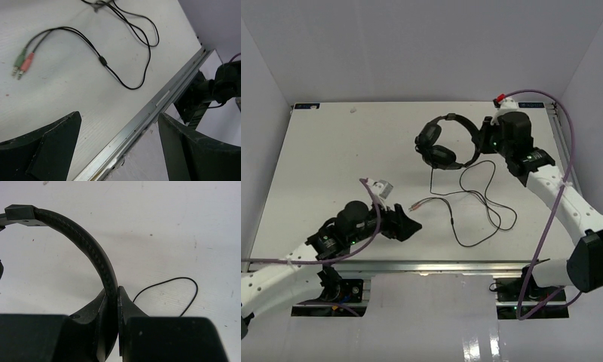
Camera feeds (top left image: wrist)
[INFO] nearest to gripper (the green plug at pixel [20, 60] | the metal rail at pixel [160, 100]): The green plug
